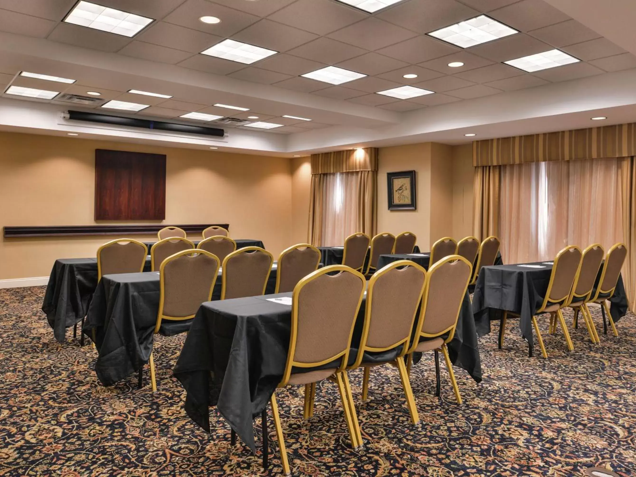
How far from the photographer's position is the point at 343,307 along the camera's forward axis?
8.66ft

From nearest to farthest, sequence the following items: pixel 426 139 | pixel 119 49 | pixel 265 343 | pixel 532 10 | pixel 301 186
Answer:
pixel 265 343 → pixel 532 10 → pixel 119 49 → pixel 426 139 → pixel 301 186

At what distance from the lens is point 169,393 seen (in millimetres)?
3585

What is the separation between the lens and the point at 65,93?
24.1ft

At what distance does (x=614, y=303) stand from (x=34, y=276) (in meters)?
8.94

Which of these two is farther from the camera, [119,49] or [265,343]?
[119,49]

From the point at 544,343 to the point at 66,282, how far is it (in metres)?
4.69

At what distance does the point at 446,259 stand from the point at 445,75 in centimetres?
381

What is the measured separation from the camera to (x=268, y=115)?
8694 mm

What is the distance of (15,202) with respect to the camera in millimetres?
8739

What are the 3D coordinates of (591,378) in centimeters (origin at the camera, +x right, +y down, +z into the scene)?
(218, 111, 402)

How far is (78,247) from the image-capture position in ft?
30.9

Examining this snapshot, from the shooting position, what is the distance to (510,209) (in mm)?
8738

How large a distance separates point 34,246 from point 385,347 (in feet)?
26.5

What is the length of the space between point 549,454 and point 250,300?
1832 millimetres

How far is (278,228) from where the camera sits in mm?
12235

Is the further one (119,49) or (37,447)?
(119,49)

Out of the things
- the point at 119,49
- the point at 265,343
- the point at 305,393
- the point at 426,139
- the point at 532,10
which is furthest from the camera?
the point at 426,139

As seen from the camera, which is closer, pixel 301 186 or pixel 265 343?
pixel 265 343

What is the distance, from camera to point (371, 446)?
278 cm

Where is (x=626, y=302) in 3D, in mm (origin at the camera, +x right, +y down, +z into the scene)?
(3481, 727, 5696)

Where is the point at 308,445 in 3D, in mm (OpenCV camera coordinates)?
(-50, 1129, 2778)

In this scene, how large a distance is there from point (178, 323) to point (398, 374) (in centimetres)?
175
